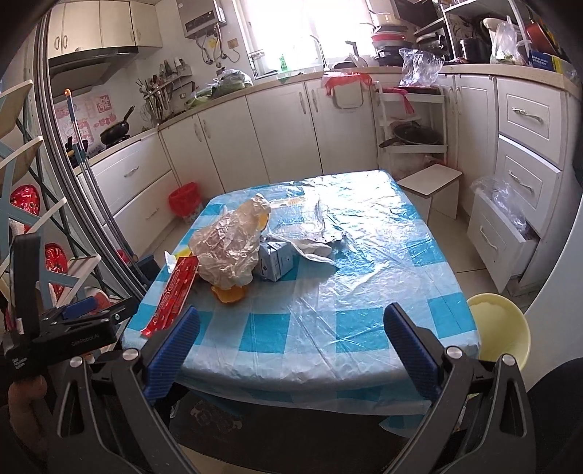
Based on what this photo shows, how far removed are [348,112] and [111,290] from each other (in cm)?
138.5

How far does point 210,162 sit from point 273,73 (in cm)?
92.6

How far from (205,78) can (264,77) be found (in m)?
0.546

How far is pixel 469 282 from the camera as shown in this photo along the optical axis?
0.651 metres

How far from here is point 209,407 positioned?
1.720ft

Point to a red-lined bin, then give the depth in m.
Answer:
[186, 202], 1.438 m

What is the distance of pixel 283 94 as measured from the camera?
1.110 metres

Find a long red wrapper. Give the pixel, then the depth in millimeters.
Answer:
(173, 291), 312 millimeters

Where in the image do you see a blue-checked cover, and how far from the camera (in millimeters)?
(328, 310), 255 millimeters

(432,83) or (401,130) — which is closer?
(432,83)

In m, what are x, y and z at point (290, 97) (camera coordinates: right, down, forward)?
(-0.007, -0.862, 1.118)

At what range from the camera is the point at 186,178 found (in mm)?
1552

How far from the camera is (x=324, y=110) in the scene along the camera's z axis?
1.135m

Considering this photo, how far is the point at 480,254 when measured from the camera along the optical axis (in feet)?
2.040

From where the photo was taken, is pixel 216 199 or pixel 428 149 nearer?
pixel 216 199

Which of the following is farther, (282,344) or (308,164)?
(308,164)

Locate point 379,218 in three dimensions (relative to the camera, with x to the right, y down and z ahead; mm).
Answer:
(157, -47, 378)

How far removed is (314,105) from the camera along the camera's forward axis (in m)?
1.126

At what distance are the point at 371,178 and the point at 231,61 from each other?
1764mm

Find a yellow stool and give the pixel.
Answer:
(499,328)

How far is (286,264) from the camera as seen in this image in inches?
12.56

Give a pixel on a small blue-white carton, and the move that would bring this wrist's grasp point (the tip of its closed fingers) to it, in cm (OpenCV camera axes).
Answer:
[275, 261], offset (-2.2, -1.4, 17.1)

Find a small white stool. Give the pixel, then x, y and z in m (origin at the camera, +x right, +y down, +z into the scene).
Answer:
[433,186], at (0.572, -0.236, 0.753)
